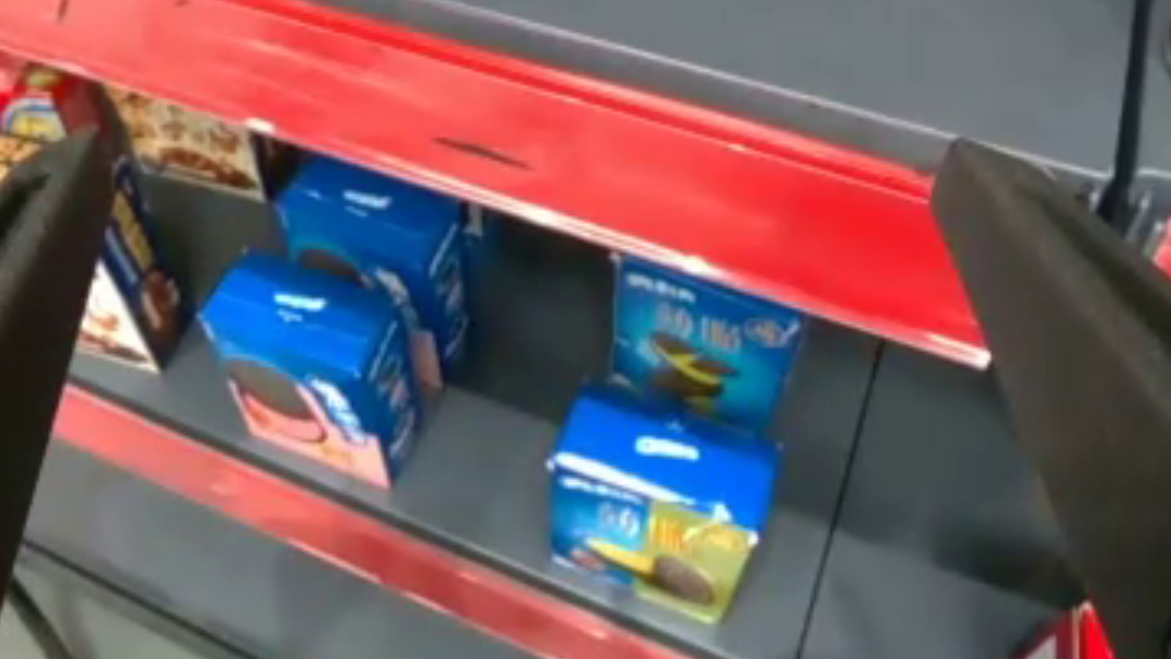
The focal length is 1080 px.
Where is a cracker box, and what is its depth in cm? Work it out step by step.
Location: (660, 499)
Edges: (553, 458), (754, 538)
Span in the image = √((754 − 553)² + (538 − 458)²) = 216 px
Actual span ≈ 9.3 cm
Distance = focal length × actual span ÷ span in the image = 1080 × 9.3 ÷ 216 = 46.5 cm
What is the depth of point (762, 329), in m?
0.535
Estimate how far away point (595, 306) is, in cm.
66.0
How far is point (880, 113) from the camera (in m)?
0.243
